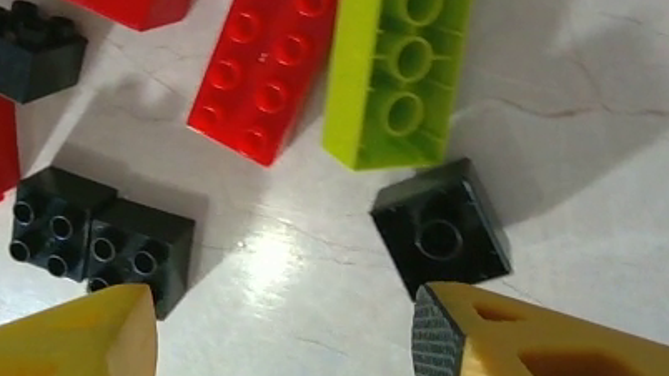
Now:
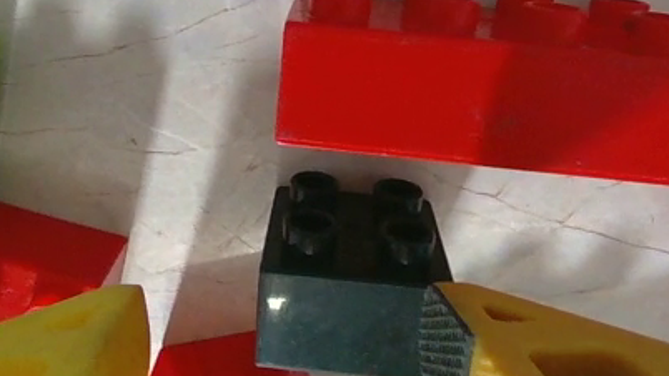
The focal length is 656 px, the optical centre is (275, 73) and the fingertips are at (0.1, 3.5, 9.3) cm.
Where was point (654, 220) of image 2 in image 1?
[195, 86]
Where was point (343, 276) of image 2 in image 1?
out of view
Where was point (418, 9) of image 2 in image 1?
out of view
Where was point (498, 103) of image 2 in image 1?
out of view
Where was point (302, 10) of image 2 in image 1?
out of view
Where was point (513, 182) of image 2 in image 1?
[130, 41]
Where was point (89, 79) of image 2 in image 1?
out of view
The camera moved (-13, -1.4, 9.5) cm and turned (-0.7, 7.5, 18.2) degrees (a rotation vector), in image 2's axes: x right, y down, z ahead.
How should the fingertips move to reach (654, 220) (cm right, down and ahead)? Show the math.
Same point in image 1: (195, 86)
Lens distortion: small
Without the rotation = (195, 86) rotated by (0.7, -7.5, -18.2) degrees = (115, 117)
Shift in x = 115 − 654 = -539 px
Pixels from centre = 115 − 275 = -160 px
Depth = (focal length × move right − pixels from centre × move ahead) ÷ shift = (656 × (-13) − (-160) × 9.5) ÷ (-539) = (-8528 − (-1520)) ÷ (-539) = -7008 ÷ (-539) = 13.0 cm
Right of the camera = (x − centre x) × depth ÷ focal length = (654 − 275) × 13.0 ÷ 656 = 7.5 cm
Down from the camera = (y − centre y) × depth ÷ focal length = (220 − 73) × 13.0 ÷ 656 = 2.9 cm
From the fingertips = (right, down, depth) − fingertips = (7.5, 2.9, 13.0) − (0.1, 3.5, 9.3) = (7.4, -0.6, 3.7) cm
Is that point where the fingertips would close? no
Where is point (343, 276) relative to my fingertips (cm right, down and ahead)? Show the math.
Same point in image 1: out of view, so can't triangulate
Depth ≈ 10.4 cm
Right of the camera = (x − centre x) × depth ÷ focal length = (343 − 275) × 10.4 ÷ 656 = 1.1 cm
Down from the camera = (y − centre y) × depth ÷ focal length = (276 − 73) × 10.4 ÷ 656 = 3.2 cm
From the fingertips = (right, down, depth) − fingertips = (1.1, 3.2, 10.4) − (0.1, 3.5, 9.3) = (1.0, -0.3, 1.1) cm
Is that point where the fingertips would close? maybe
